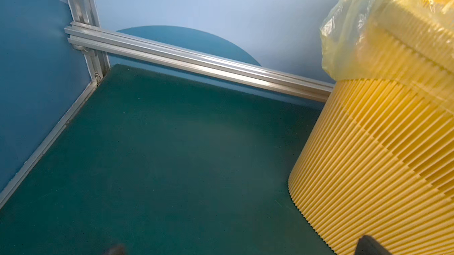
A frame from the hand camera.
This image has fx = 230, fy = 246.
Query: Is the left half of the image free of the yellow bin located at x=431, y=162?
Result: yes
Query: If this photo were printed mirror-reversed across a two-page spread, which page would the yellow bin located at x=431, y=162 be on, left or right?
Result: left
